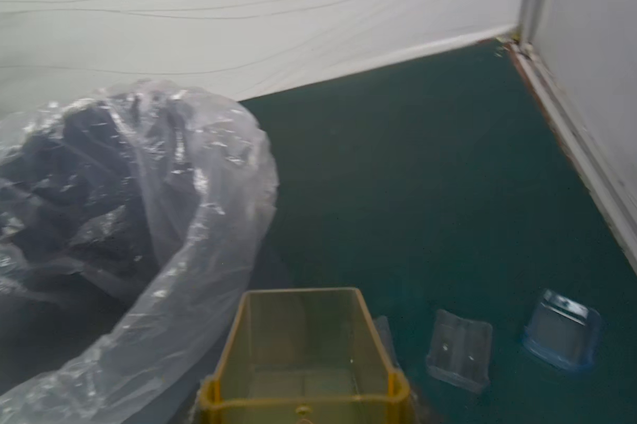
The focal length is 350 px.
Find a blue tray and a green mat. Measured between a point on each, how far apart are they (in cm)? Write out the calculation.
Blue tray: at (562, 330), depth ≈ 37.0 cm
Green mat: at (492, 167), depth ≈ 50.1 cm
Difference in the image plane ≈ 17.1 cm
Depth difference = 50.1 - 37.0 = 13.1 cm
Distance = sqrt(difference in the image plane^2 + depth difference^2) = sqrt(17.1^2 + 13.1^2) = 21.5 cm
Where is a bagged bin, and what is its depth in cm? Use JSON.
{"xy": [58, 247], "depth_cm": 31.1}
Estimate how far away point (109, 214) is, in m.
0.354
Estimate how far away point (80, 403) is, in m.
0.169
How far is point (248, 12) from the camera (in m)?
0.601
